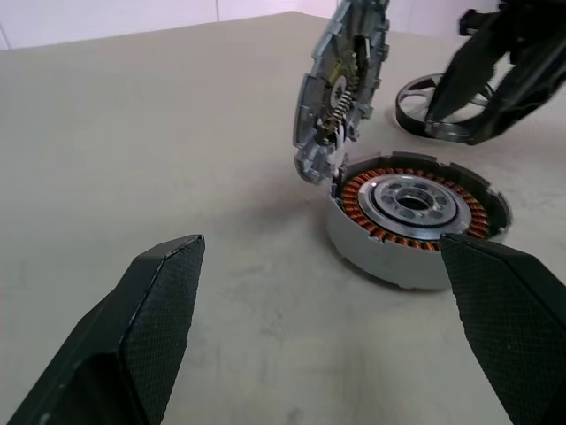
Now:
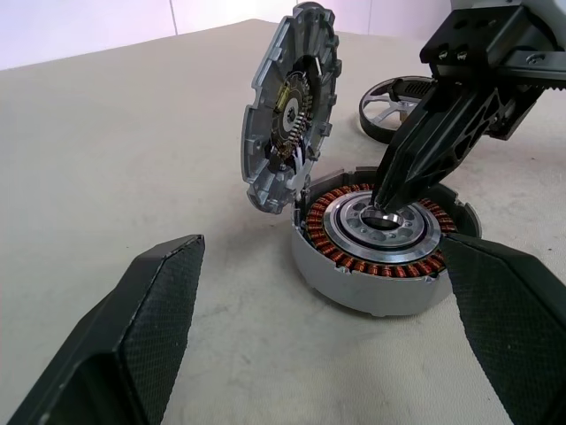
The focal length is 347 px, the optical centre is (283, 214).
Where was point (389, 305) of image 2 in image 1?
[416, 278]
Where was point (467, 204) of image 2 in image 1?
[500, 194]
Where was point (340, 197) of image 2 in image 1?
[374, 177]
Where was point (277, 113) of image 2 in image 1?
[327, 88]
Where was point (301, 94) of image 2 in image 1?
[349, 73]
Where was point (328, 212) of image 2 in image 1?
[363, 190]
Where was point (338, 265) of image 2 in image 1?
[371, 235]
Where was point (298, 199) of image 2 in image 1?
[336, 175]
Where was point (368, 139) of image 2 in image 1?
[402, 131]
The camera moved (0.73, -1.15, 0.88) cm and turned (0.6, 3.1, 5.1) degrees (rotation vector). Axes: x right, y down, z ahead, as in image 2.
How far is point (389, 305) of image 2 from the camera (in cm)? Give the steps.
Same point in image 1: (416, 278)
Lens distortion: small
Without the rotation = (416, 278) rotated by (-0.6, -3.1, -5.1) degrees = (400, 269)
Disparity in y = 269 − 305 = -36 px
Pixels from centre = 269 − 214 = 55 px
Depth = (focal length × move down − pixels from centre × move ahead) ÷ disparity = (347 × (-1.15) − 55 × 0.88) ÷ (-36) = (-399.05 − 48.4) ÷ (-36) = -447.45 ÷ (-36) = 12.4 cm
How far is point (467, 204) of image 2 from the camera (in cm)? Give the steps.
Same point in image 1: (500, 194)
Lens distortion: small
Without the rotation = (500, 194) rotated by (-0.6, -3.1, -5.1) degrees = (472, 180)
Disparity in y = 180 − 204 = -24 px
Pixels from centre = 180 − 214 = -34 px
Depth = (focal length × move down − pixels from centre × move ahead) ÷ disparity = (347 × (-1.15) − (-34) × 0.88) ÷ (-24) = (-399.05 − (-29.92)) ÷ (-24) = -369.13 ÷ (-24) = 15.4 cm
